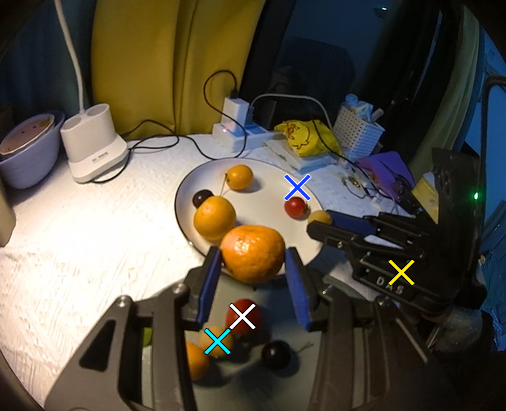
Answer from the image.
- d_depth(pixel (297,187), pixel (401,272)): 7.0 inches
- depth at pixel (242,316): 5.0 inches
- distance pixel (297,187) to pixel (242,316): 7.5 inches
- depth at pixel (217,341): 4.4 inches
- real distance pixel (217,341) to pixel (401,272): 5.2 inches
